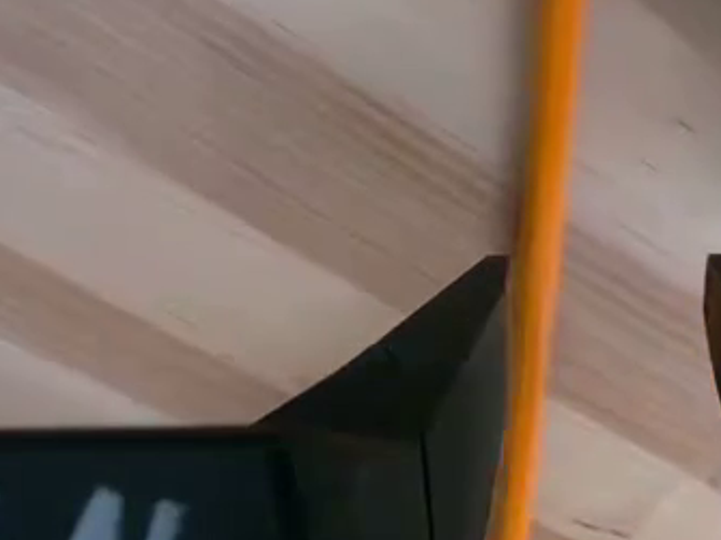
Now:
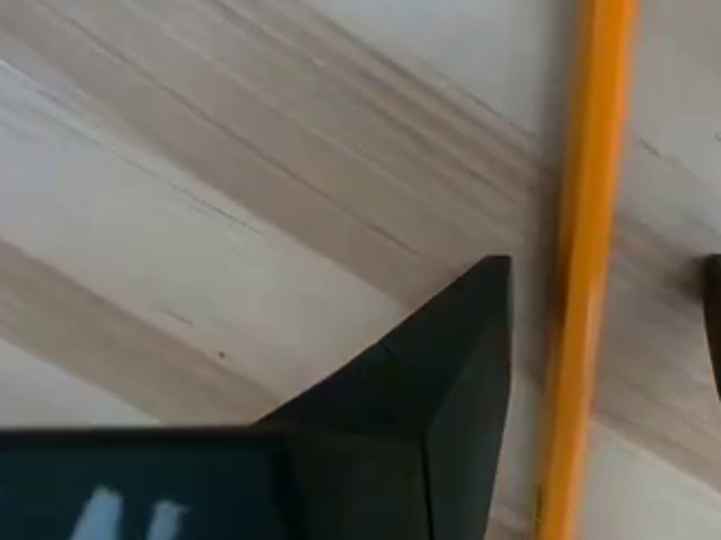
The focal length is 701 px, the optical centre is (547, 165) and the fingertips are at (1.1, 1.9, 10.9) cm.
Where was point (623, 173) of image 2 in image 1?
[570, 191]
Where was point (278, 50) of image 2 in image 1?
[272, 89]
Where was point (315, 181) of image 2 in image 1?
[305, 199]
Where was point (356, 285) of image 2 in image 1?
[344, 287]
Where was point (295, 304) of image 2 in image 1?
[288, 304]
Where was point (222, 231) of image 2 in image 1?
[222, 241]
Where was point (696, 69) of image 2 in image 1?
[624, 108]
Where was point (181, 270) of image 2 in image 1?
[184, 276]
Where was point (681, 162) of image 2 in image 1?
[613, 179]
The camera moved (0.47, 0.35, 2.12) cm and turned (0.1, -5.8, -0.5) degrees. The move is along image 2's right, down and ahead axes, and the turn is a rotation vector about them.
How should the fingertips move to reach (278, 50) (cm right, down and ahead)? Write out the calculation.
Match in image 1: (272, 89)
Lens distortion: small
With the camera's turn undone = (272, 89) rotated by (-0.1, 5.8, 0.5) degrees = (352, 91)
Parallax in x = 352 − 278 = 74 px
Pixels from centre = 352 − 547 = -195 px
Depth = (focal length × move right − pixels from centre × move ahead) / parallax = (701 × 0.47 − (-195) × 2.12) / 74 = (329.47 − (-413.4)) / 74 = 742.87 / 74 = 10.0 cm
Right of the camera = (x − centre x) × depth / focal length = (278 − 547) × 10.0 / 701 = -3.8 cm
Down from the camera = (y − centre y) × depth / focal length = (50 − 165) × 10.0 / 701 = -1.6 cm
Offset = (right, down, depth) − fingertips = (-3.8, -1.6, 10.0) − (1.1, 1.9, 10.9) = (-4.9, -3.5, -0.9) cm
Between the fingers? no
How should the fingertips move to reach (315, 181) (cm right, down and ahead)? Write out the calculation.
Match in image 1: (305, 199)
Lens distortion: small
With the camera's turn undone = (305, 199) rotated by (-0.1, 5.8, 0.5) degrees = (382, 197)
Parallax in x = 382 − 315 = 67 px
Pixels from centre = 382 − 547 = -165 px
Depth = (focal length × move right − pixels from centre × move ahead) / parallax = (701 × 0.47 − (-165) × 2.12) / 67 = (329.47 − (-349.8)) / 67 = 679.27 / 67 = 10.1 cm
Right of the camera = (x − centre x) × depth / focal length = (315 − 547) × 10.1 / 701 = -3.3 cm
Down from the camera = (y − centre y) × depth / focal length = (181 − 165) × 10.1 / 701 = 0.2 cm
Offset = (right, down, depth) − fingertips = (-3.3, 0.2, 10.1) − (1.1, 1.9, 10.9) = (-4.4, -1.7, -0.8) cm
Between the fingers? maybe
